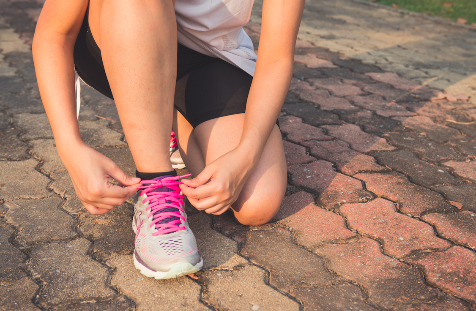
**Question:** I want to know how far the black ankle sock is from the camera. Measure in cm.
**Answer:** 101.2

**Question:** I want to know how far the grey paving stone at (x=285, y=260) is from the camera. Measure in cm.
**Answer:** 102.7

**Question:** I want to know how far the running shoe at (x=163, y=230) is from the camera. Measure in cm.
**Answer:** 98.2

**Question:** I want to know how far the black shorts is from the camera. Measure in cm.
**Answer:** 118.3

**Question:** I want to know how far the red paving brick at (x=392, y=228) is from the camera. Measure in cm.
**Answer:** 112.1

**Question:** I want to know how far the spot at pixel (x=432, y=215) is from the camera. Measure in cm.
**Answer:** 116.6

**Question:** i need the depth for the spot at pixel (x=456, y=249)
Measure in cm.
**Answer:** 107.2

